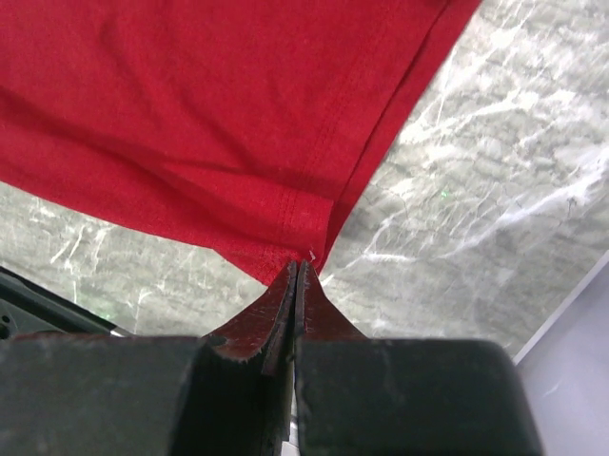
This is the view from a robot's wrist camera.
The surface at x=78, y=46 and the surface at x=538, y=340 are 11.8 inches apart.
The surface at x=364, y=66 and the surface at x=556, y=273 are 5.8 inches apart.
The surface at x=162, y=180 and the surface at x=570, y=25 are 8.2 inches apart.
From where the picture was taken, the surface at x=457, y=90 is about 7.0 inches away.
